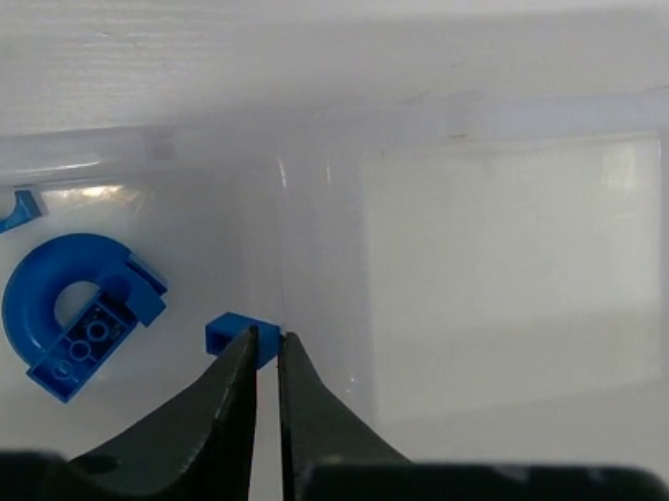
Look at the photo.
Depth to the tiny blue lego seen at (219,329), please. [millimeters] Maybe 198mm.
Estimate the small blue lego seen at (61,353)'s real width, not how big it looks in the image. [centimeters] Best guess: 4.6cm.
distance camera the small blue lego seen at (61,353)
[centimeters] The small blue lego seen at (61,353) sits about 19.8cm away.
